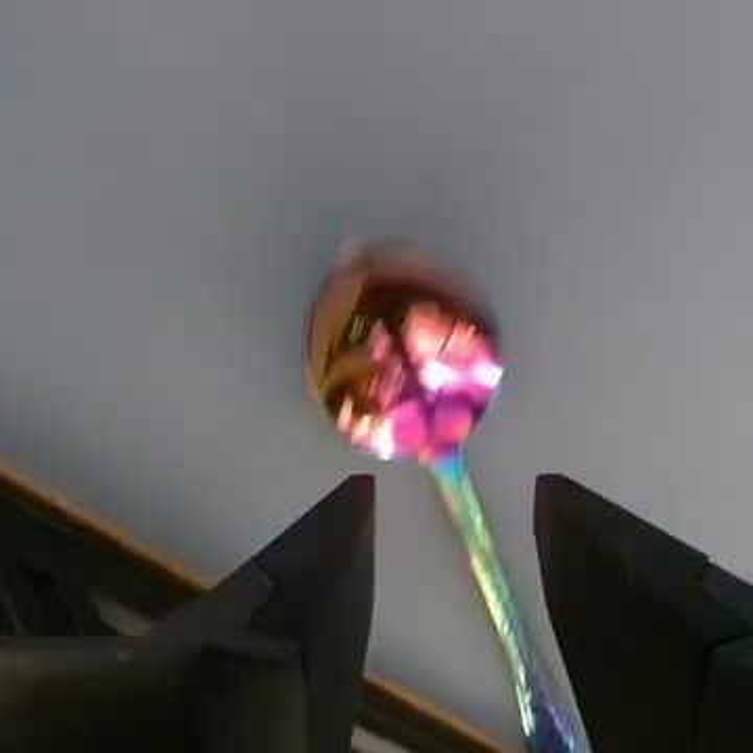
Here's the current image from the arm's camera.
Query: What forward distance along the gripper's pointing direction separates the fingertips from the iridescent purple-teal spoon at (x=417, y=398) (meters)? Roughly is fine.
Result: 0.06
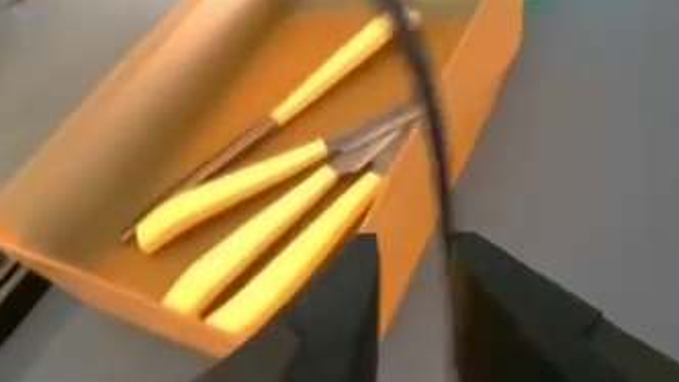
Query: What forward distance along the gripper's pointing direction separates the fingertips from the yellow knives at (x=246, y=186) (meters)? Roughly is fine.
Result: 0.22
